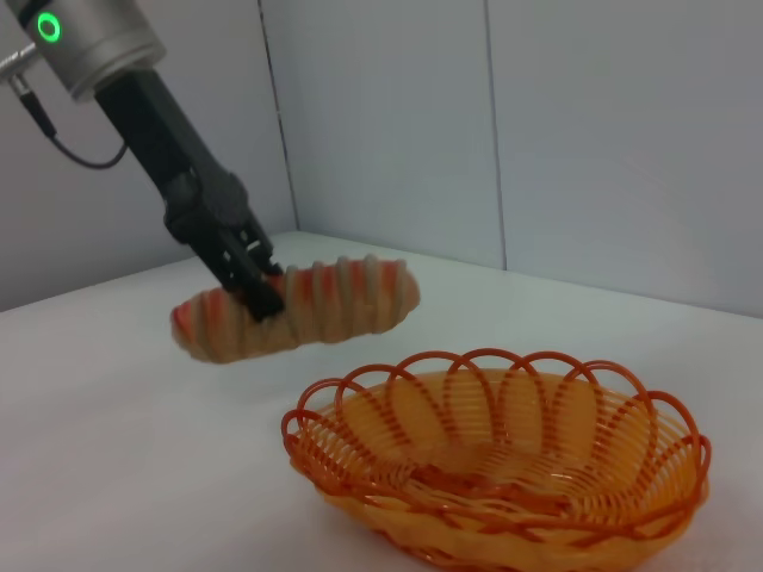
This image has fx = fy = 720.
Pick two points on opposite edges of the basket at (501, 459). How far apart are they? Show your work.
True span ≈ 17.0 cm
Edge pixels: (290, 460), (709, 460)
Apparent span = 709 - 290 = 419 px
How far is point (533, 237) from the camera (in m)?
0.655
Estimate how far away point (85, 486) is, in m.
0.410
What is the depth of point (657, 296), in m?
0.567
